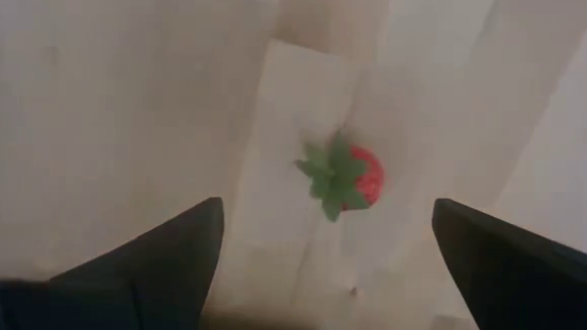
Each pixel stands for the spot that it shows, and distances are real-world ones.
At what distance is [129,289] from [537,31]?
0.623 ft

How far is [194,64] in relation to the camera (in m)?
0.149

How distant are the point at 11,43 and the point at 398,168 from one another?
0.188 m

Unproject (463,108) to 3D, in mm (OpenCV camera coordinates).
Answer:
(84, -28, 163)

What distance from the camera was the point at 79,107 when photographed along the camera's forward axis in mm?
153

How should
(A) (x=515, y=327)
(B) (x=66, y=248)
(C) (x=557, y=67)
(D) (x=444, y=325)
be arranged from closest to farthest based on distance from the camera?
(A) (x=515, y=327), (C) (x=557, y=67), (B) (x=66, y=248), (D) (x=444, y=325)

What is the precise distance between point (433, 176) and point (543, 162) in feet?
0.196

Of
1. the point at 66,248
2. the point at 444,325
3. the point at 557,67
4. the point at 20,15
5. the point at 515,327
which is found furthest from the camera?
the point at 444,325

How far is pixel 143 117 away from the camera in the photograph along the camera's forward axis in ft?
0.513

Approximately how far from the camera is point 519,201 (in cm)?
18.4

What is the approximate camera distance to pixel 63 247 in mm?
181

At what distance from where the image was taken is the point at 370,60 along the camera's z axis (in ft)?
0.499

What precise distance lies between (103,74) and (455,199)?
0.188 metres

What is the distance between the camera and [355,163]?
14.8cm

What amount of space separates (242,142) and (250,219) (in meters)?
0.044

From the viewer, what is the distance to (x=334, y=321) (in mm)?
210

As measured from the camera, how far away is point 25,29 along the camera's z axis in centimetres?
13.9

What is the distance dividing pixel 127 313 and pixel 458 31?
6.46 inches

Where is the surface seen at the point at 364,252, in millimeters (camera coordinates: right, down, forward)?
(41, 51, 192)

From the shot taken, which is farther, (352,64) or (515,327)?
(352,64)

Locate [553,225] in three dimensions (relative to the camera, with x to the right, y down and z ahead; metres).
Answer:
(0.152, 0.035, 0.191)

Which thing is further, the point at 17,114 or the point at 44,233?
the point at 44,233

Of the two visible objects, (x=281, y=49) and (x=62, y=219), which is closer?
(x=281, y=49)
